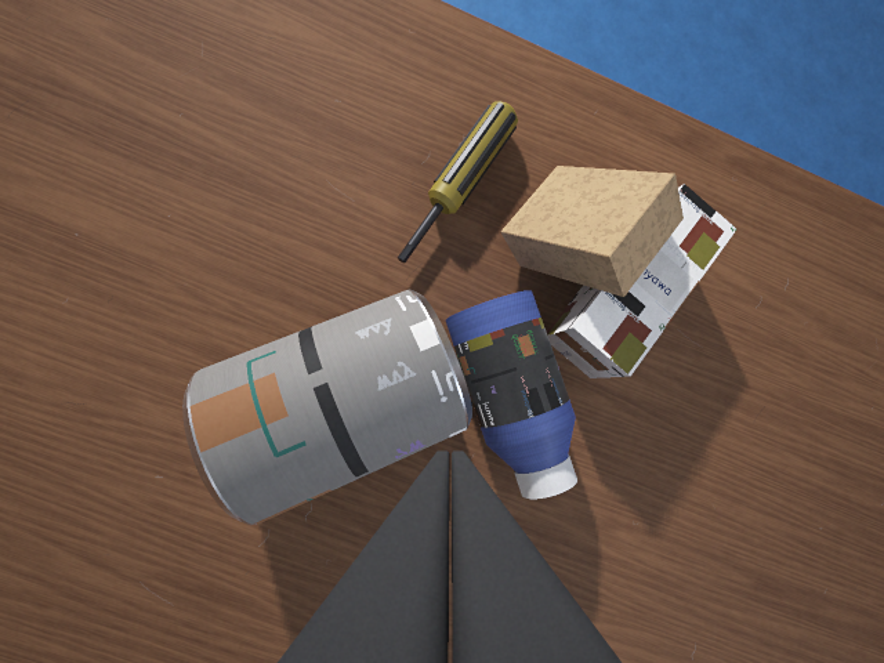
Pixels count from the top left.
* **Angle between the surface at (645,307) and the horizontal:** 0 degrees
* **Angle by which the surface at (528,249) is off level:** 90 degrees
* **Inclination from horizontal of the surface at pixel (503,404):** 36 degrees
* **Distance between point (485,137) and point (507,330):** 12 cm
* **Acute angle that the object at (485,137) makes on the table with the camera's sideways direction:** 57 degrees
